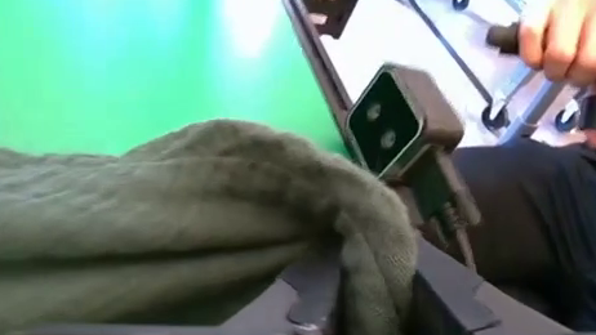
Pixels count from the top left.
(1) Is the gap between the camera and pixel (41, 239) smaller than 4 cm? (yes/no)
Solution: No.
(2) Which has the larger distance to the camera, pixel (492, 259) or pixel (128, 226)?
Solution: Pixel (492, 259).
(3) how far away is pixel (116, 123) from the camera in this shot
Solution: 18.4 cm.
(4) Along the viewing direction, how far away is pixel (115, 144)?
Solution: 17.7 cm.
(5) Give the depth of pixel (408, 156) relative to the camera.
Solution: 18.7 cm.
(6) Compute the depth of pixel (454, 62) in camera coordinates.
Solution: 234.5 cm.
